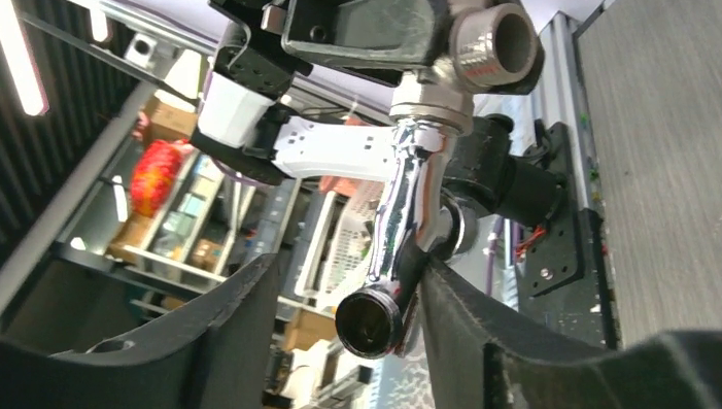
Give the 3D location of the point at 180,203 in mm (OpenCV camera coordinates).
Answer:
(-1564, -9, 3844)

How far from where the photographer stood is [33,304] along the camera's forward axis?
3.221 m

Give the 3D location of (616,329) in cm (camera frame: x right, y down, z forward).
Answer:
(20.2, 9.8, 35.1)

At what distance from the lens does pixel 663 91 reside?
0.388m

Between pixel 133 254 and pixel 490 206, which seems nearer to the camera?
pixel 490 206

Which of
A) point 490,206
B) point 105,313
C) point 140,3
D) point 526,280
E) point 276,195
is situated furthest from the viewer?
point 276,195

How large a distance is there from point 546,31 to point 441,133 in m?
0.616

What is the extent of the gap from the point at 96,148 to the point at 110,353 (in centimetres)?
435.6

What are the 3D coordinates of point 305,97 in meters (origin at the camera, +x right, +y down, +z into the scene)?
(-0.100, -0.193, 0.802)

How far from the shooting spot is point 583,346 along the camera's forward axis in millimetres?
73

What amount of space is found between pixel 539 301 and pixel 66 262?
3.896m

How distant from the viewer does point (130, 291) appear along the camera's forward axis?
3.550 meters

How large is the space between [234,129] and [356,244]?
0.594 metres

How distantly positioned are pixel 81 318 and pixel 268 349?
3.897 meters

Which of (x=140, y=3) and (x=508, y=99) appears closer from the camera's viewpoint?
(x=508, y=99)

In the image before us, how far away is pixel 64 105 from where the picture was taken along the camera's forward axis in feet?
10.970

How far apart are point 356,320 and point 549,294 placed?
358mm

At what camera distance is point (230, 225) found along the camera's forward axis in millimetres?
4048

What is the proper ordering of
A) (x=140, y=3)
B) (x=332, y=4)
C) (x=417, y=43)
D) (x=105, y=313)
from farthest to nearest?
(x=105, y=313) > (x=140, y=3) > (x=332, y=4) > (x=417, y=43)

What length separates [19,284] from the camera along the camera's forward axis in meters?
3.225

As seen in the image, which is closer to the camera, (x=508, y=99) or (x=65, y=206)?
(x=508, y=99)

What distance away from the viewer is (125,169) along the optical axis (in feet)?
12.588

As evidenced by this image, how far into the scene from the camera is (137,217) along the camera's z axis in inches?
143.48
